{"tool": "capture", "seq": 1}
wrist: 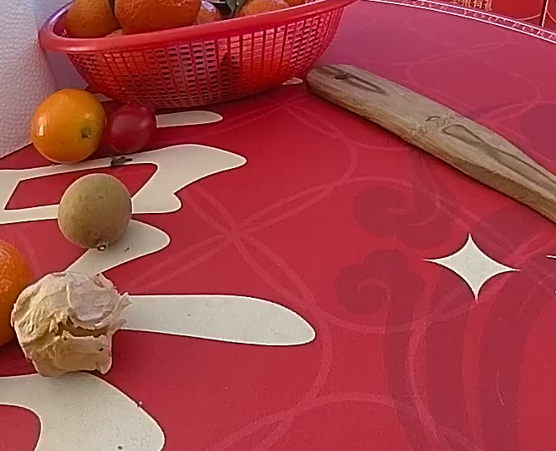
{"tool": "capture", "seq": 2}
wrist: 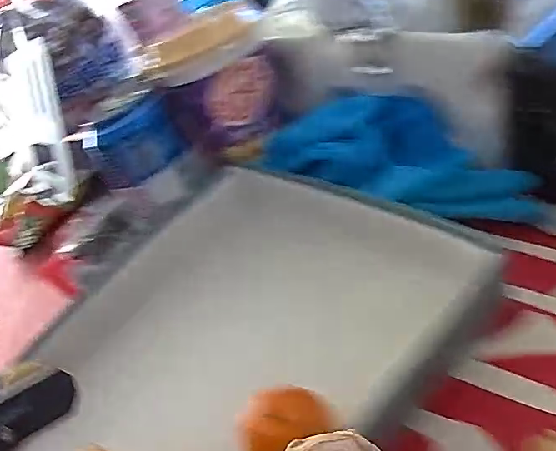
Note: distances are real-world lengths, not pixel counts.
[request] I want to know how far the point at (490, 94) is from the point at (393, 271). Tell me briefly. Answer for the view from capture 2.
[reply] Roughly 4.2 inches.
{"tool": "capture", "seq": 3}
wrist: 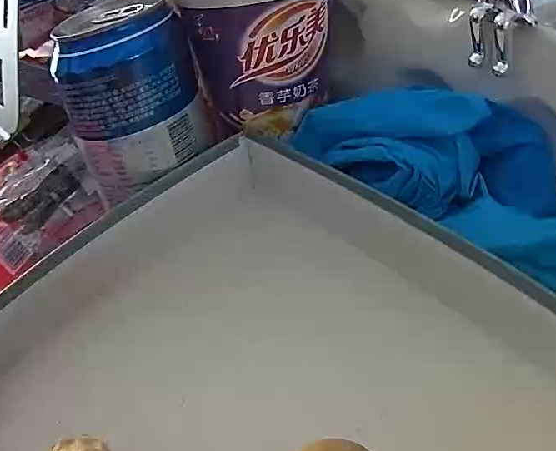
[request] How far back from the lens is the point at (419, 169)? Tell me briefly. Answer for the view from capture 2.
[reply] Roughly 10.3 inches from the viewpoint.
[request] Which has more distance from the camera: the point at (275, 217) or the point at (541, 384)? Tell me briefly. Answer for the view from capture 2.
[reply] It's the point at (275, 217).
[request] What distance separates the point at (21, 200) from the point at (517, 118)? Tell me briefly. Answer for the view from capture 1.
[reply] That's roughly 9.0 inches.
